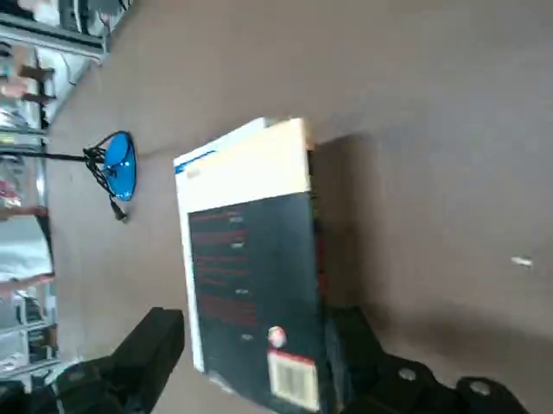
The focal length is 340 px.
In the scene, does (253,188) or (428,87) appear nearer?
(428,87)

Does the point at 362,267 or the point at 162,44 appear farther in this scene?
the point at 162,44

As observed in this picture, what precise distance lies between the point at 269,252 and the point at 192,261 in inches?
4.77

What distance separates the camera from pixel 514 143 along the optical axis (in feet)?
0.56

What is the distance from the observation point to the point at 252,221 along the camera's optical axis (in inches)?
10.10

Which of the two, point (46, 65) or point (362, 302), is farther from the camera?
point (46, 65)

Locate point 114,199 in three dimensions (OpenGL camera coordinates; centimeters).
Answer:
(-37.4, 2.5, -75.5)

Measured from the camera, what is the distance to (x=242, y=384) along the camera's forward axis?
0.28 metres

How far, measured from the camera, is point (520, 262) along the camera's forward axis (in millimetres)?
172

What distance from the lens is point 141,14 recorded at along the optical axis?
575mm

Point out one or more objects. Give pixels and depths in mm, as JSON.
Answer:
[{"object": "book", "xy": [251, 284], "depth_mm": 261}]

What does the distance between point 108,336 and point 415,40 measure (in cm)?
95.9

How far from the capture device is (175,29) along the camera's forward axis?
18.59 inches

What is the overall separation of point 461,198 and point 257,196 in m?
0.14

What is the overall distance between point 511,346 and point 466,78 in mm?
150

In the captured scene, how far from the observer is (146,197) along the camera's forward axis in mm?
596

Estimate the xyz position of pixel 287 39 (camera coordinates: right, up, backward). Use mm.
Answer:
(7, 154, -298)

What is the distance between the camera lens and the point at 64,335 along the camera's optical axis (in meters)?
1.52
